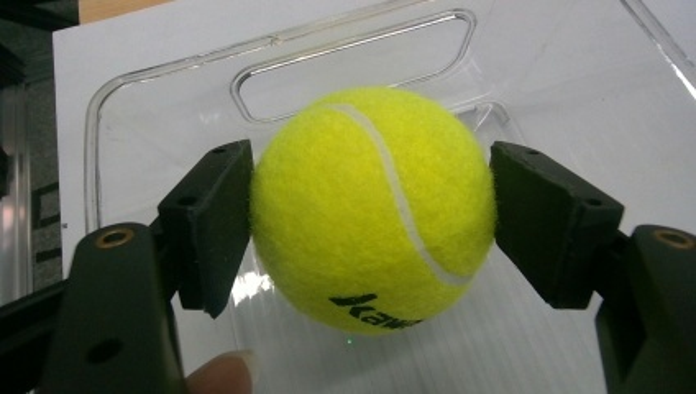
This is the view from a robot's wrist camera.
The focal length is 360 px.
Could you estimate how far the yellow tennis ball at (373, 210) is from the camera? approximately 2.6 in
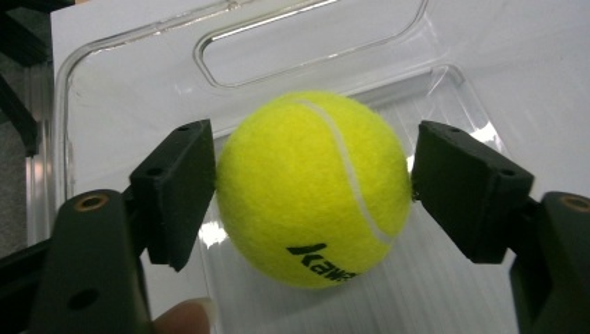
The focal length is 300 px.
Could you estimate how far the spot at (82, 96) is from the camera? approximately 7.1 in
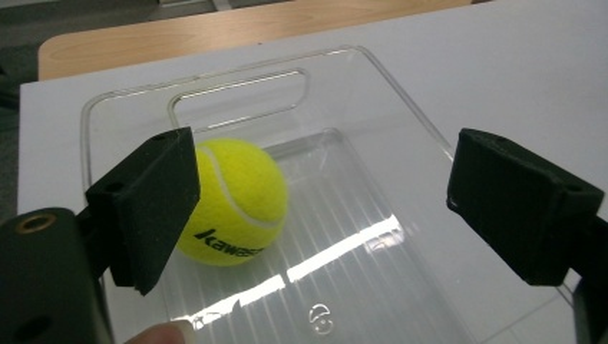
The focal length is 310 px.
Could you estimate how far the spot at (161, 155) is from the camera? approximately 3.1 in
